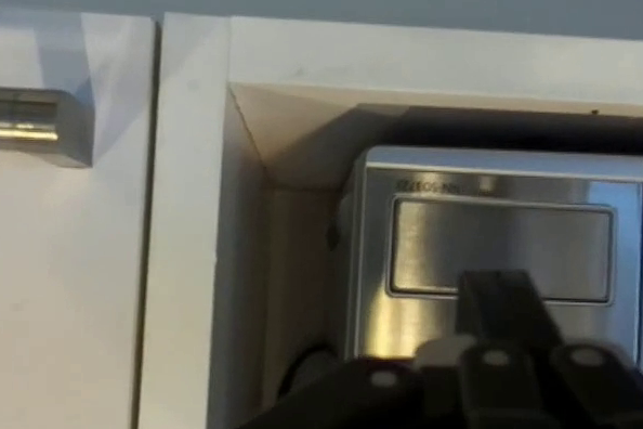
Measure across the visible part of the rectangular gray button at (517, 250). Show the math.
Actual size: about 6.6 cm
Edges: (391, 244), (611, 255)
Size in pixels = sqrt((611 - 391)^2 + (255 - 244)^2) = 220 px
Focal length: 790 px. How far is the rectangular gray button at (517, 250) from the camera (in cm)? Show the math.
Distance from the camera = focal length * actual size / size in pixels = 790 * 6.6 / 220 = 23.7 cm
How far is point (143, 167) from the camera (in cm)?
22.8
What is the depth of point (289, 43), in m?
0.230
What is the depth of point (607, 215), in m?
0.239
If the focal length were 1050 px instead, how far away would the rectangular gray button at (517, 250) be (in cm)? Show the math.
Distance from the camera = focal length * actual size / size in pixels = 1050 * 6.6 / 220 = 31.5 cm
